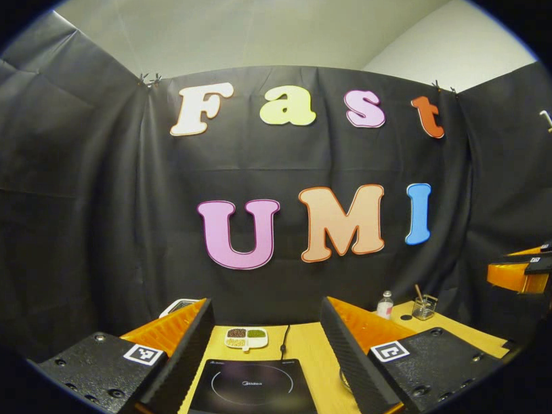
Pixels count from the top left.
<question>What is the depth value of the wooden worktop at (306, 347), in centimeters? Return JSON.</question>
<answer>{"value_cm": 57.8}</answer>
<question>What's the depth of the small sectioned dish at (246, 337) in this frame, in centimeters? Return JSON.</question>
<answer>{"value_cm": 63.7}</answer>
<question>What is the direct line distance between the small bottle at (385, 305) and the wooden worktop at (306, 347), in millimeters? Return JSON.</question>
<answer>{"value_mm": 314}</answer>
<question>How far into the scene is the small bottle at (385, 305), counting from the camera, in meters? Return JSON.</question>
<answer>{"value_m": 0.607}</answer>
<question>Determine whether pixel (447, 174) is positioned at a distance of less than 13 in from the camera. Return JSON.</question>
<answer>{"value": false}</answer>
